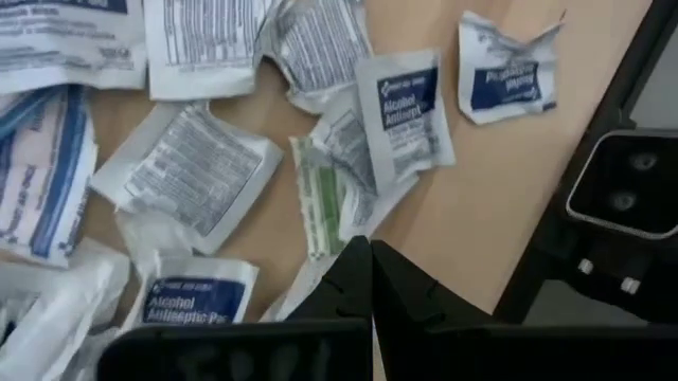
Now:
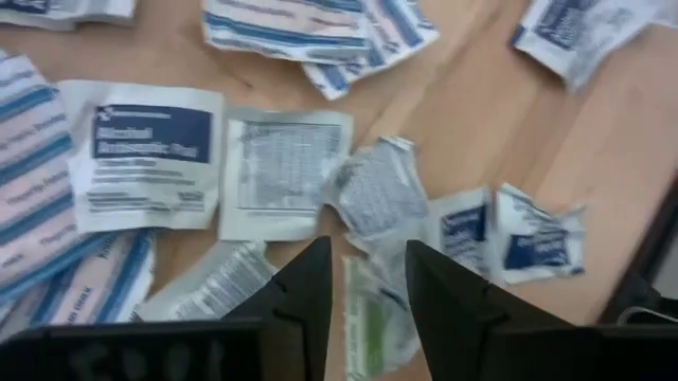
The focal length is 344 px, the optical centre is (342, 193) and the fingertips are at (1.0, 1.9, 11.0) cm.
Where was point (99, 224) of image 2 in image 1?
[11, 85]
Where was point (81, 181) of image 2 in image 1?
out of view
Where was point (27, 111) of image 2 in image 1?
out of view
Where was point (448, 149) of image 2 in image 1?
out of view
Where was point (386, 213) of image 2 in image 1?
[332, 66]
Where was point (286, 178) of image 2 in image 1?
[215, 24]
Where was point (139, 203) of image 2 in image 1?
[51, 58]
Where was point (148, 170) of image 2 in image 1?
[52, 20]
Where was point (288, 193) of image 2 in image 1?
[220, 41]
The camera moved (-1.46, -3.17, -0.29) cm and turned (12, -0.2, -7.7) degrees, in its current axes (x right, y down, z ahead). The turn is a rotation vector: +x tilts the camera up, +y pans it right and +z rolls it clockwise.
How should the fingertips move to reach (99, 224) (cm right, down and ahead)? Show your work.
In image 1: (11, 85)
Lens distortion: small
Without the rotation = (11, 85) rotated by (-12, 0.2, 7.7) degrees = (43, 120)
Disparity in y = 120 - 224 = -104 px
Pixels from centre = 120 - 193 = -73 px
Depth = (focal length × move down - pixels from centre × move ahead) / disparity = (344 × (-3.17) - (-73) × (-0.29)) / (-104) = (-1090.48 - 21.17) / (-104) = -1111.65 / (-104) = 10.7 cm
Right of the camera = (x - centre x) × depth / focal length = (99 - 342) × 10.7 / 344 = -7.6 cm
Down from the camera = (y - centre y) × depth / focal length = (224 - 193) × 10.7 / 344 = 1.0 cm
From the fingertips = (right, down, depth) - fingertips = (-7.6, 1.0, 10.7) - (1.0, 1.9, 11.0) = (-8.6, -0.9, -0.3) cm
Between the fingers? no
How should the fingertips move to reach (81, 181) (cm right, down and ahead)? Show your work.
In image 1: out of view, so can't triangulate
Estimated depth ≈ 10.7 cm
Right of the camera = (x - centre x) × depth / focal length = (81 - 342) × 10.7 / 344 = -8.1 cm
Down from the camera = (y - centre y) × depth / focal length = (181 - 193) × 10.7 / 344 = -0.4 cm
From the fingertips = (right, down, depth) - fingertips = (-8.1, -0.4, 10.7) - (1.0, 1.9, 11.0) = (-9.1, -2.3, -0.3) cm
Between the fingers? no
